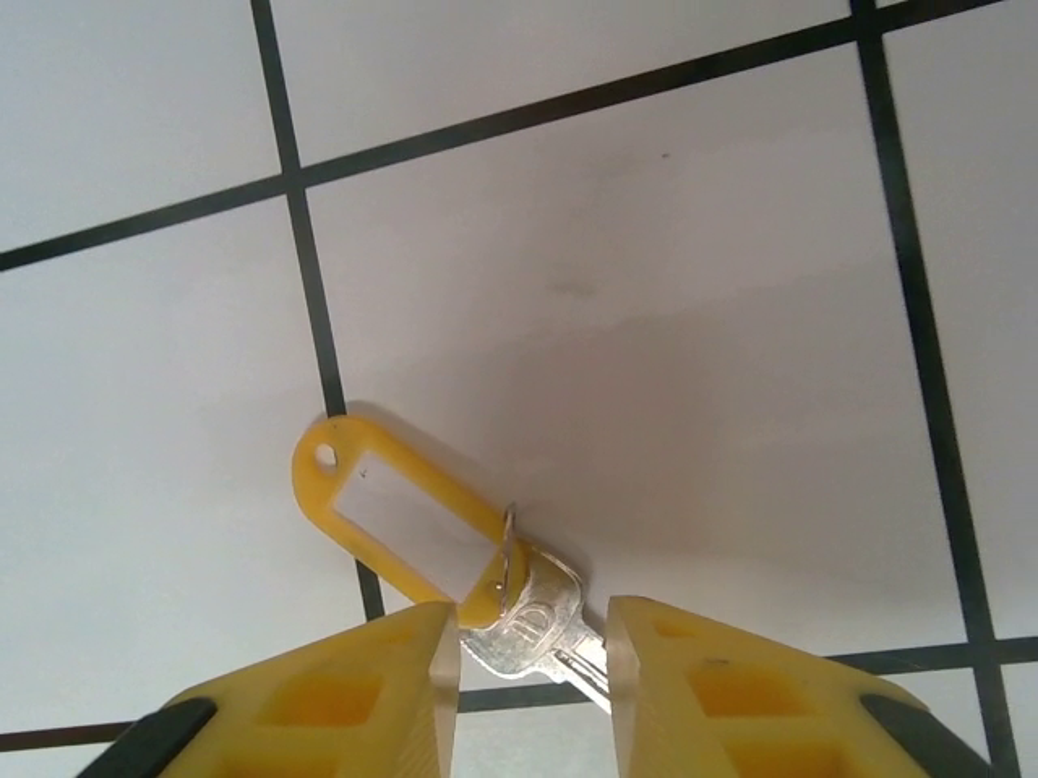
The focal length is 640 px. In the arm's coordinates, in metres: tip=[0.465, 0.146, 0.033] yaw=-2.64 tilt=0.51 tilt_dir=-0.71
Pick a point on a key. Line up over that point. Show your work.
Key: pixel (536, 610)
Spot straight below the gripper: (553, 593)
Gap right in the image ≈ -0.003 m
Gap up in the image ≈ -0.003 m
Image right, in the arm's axes = (cos(yaw), sin(yaw)) = (cos(-2.64), sin(-2.64)) = (-0.877, -0.481)
Image up, in the arm's axes = (-sin(yaw), cos(yaw)) = (0.481, -0.877)
Move = gap right · image right + gap up · image up = -0.003 · (-0.877, -0.481) + (-0.003) · (0.481, -0.877) = (0.001, 0.004) m
New position = tip + move = (0.465, 0.146) + (0.001, 0.004) = (0.466, 0.150) m
Distance to move = √(0.001² + 0.004²) = 0.004 m
Lined up before moving (within 0.02 m)? 0.004 < 0.02, so yes
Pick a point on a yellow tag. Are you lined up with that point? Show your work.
Yellow tag: pixel (393, 512)
Spot straight below the gripper: (553, 593)
Gap right in the image ≈ -0.029 m
Gap up in the image ≈ 0.014 m
Image right, in the arm's axes = (cos(yaw), sin(yaw)) = (cos(-2.64), sin(-2.64)) = (-0.877, -0.481)
Image up, in the arm's axes = (-sin(yaw), cos(yaw)) = (0.481, -0.877)
Move = gap right · image right + gap up · image up = -0.029 · (-0.877, -0.481) + 0.014 · (0.481, -0.877) = (0.032, 0.002) m
New position = tip + move = (0.465, 0.146) + (0.032, 0.002) = (0.497, 0.148) m
Distance to move = √(0.032² + 0.002²) = 0.032 m
Lined up (within 0.02 m)? 0.032 ≥ 0.02, so no
